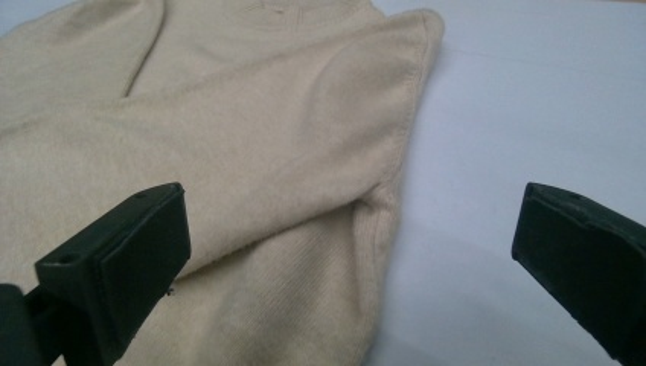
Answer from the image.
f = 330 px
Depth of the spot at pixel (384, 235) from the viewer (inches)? 5.9 in.
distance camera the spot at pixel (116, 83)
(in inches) 10.1 in.
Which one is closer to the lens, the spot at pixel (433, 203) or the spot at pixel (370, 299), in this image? The spot at pixel (370, 299).
